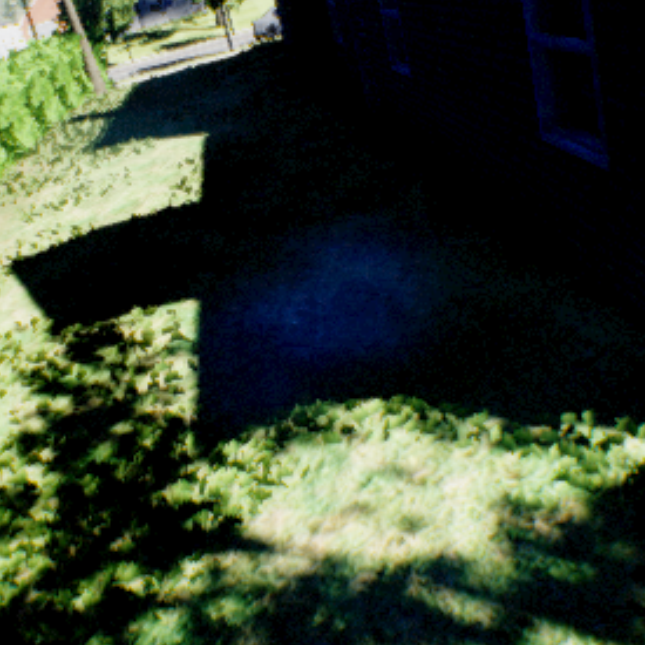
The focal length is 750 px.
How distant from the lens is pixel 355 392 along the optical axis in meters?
5.16

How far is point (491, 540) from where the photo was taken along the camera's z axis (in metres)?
3.63

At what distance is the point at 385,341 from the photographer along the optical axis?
5855 millimetres

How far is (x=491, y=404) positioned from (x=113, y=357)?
11.6 ft

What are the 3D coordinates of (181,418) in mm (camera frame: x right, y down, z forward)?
(-1063, 676, 5536)

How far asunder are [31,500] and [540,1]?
510 centimetres

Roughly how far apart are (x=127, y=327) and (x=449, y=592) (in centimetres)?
473

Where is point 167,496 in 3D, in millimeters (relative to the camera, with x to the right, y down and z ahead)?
(-990, 1046, 4739)

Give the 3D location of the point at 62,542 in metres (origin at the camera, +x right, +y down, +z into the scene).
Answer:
(-1.57, 1.28, 4.48)

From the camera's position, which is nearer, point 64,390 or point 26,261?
point 64,390

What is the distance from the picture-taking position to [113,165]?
14.4 metres

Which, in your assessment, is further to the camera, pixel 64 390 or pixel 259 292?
pixel 259 292

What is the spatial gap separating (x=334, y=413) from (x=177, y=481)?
3.56 feet

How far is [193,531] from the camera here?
169 inches

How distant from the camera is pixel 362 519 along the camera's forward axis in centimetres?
402

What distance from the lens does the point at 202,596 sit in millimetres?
3827

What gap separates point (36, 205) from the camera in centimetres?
1288

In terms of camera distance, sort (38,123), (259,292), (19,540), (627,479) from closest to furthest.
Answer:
(627,479)
(19,540)
(259,292)
(38,123)

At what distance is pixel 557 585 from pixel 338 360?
2.61m

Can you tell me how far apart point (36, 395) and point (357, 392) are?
3.01m

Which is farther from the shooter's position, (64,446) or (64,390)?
(64,390)

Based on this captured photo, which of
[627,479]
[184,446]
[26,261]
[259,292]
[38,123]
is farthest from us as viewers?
[38,123]

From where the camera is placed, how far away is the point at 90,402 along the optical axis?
242 inches
